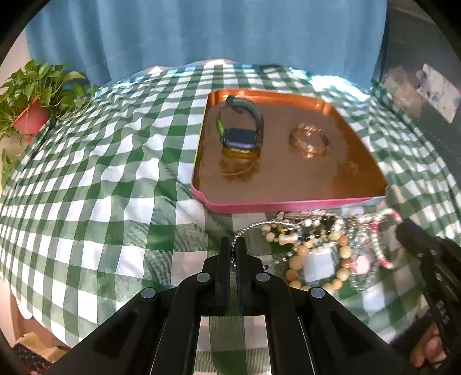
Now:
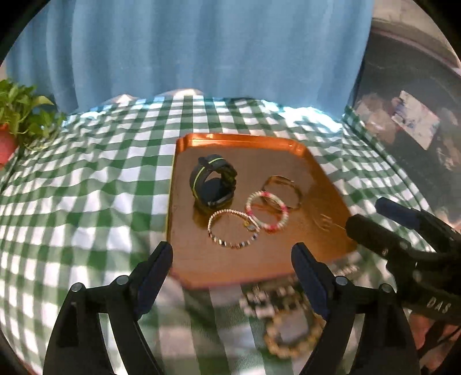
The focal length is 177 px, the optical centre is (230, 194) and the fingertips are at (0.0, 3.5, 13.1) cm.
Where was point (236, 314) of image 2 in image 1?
[257, 240]
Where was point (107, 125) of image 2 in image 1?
[140, 91]
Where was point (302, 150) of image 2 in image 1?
[329, 108]
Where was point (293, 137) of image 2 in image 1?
[320, 98]
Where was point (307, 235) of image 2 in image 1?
[333, 174]
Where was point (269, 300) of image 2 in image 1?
[294, 228]
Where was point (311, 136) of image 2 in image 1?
[339, 100]
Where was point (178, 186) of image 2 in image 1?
[209, 129]
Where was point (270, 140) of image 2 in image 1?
[296, 97]
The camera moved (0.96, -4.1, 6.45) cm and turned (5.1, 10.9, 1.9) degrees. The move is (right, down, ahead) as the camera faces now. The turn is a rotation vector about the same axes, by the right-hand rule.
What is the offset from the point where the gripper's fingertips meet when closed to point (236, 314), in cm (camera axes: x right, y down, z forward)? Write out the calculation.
Match in image 1: (257, 240)
Lens distortion: too large to triangulate
Estimated depth: about 10.3 cm
Right of the camera: about 0.4 cm
Down from the camera: about 8.3 cm
Offset = (right, down, depth) - fingertips = (0.4, 8.3, 10.3) - (0.0, 3.5, 13.1) = (0.4, 4.8, -2.8) cm
Between the fingers? no
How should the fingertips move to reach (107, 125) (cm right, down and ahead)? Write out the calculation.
Match in image 1: (140, 91)
Lens distortion: too large to triangulate
Estimated depth: about 22.3 cm
Right of the camera: about -20.3 cm
Down from the camera: about -11.3 cm
Offset = (right, down, depth) - fingertips = (-20.3, -11.3, 22.3) - (0.0, 3.5, 13.1) = (-20.3, -14.8, 9.2) cm
Between the fingers? no
